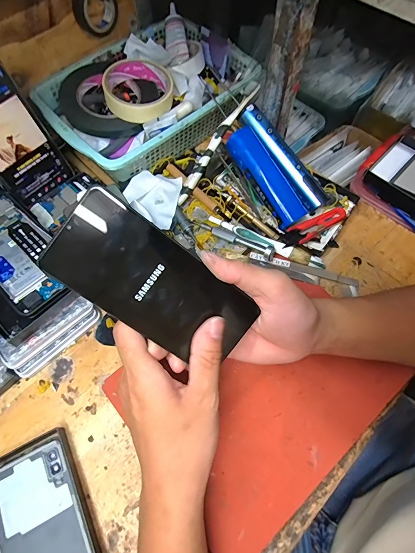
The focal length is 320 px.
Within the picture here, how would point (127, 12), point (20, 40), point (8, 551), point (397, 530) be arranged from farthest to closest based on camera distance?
point (127, 12) → point (20, 40) → point (397, 530) → point (8, 551)

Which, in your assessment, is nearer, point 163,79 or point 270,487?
point 270,487

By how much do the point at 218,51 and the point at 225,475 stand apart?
1.784ft

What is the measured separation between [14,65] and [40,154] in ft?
0.388

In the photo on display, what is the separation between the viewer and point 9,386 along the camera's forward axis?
323mm

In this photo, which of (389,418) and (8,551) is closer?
(8,551)

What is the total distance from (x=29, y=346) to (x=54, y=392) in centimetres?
5.6

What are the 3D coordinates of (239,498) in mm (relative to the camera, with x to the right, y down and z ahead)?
(28, 197, 280)

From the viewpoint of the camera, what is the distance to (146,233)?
0.232 metres

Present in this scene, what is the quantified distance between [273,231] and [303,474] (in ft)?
0.848

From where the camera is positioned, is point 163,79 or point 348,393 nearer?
point 348,393

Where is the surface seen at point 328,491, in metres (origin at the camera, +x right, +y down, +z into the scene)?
(0.109, 0.194, 0.285)

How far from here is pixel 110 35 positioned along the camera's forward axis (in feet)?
1.457

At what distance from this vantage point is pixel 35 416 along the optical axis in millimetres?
317

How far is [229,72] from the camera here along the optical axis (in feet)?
1.472

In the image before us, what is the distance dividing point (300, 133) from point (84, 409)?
579 millimetres

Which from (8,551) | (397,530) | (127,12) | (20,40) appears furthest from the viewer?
(127,12)

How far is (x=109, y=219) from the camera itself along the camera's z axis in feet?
0.737

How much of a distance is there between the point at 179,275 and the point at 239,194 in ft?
0.738

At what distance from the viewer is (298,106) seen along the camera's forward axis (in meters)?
0.645

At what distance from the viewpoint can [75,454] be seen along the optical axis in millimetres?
304

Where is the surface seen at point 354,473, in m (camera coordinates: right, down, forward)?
(0.197, 0.264, 0.425)

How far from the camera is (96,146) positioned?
1.371ft
